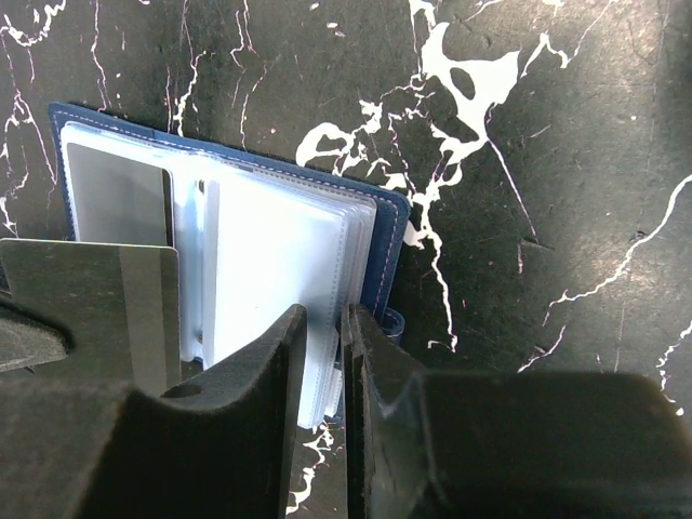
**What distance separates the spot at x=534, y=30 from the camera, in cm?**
10.8 centimeters.

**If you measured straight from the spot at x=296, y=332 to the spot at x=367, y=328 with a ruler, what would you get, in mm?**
21 millimeters.

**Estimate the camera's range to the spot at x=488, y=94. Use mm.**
118 millimeters.

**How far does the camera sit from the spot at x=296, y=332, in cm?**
12.4 centimeters.

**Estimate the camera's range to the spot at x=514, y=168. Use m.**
0.122 meters.

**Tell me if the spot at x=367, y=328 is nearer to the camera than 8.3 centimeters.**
No.

